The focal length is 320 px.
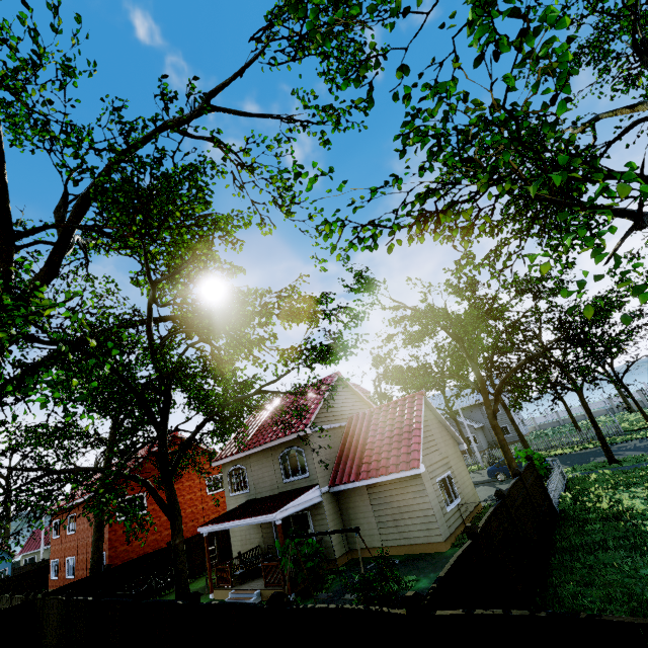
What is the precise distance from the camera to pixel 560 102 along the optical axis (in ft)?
8.46

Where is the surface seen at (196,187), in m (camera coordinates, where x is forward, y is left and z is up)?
(8.03, 3.15, 3.38)

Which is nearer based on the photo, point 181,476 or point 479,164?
point 479,164

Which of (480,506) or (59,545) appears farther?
(59,545)

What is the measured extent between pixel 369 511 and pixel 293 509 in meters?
3.78

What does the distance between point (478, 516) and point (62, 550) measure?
32.5 meters

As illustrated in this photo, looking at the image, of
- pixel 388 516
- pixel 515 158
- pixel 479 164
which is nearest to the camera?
pixel 479 164

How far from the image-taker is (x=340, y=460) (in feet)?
58.4

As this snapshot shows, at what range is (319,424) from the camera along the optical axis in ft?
60.0

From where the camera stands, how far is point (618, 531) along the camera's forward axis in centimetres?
1083

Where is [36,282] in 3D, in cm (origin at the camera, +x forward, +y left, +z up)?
(849, 752, 107)

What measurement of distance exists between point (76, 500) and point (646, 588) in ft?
106

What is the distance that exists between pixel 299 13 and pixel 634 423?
44.4 metres

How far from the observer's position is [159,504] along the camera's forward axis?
37.3ft

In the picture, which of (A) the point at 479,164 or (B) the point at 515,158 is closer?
(A) the point at 479,164

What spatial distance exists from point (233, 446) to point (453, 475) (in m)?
13.5

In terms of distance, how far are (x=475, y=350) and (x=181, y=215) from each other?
17.9 m

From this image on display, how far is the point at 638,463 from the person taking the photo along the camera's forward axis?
18.8 m

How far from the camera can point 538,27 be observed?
2576 mm

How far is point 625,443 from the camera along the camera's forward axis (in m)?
25.2

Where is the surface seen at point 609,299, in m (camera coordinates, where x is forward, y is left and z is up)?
(15.15, -13.33, 1.16)

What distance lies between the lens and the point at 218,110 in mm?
13102

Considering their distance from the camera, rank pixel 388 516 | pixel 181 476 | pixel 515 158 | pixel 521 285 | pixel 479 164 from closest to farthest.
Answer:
pixel 479 164 < pixel 515 158 < pixel 388 516 < pixel 521 285 < pixel 181 476
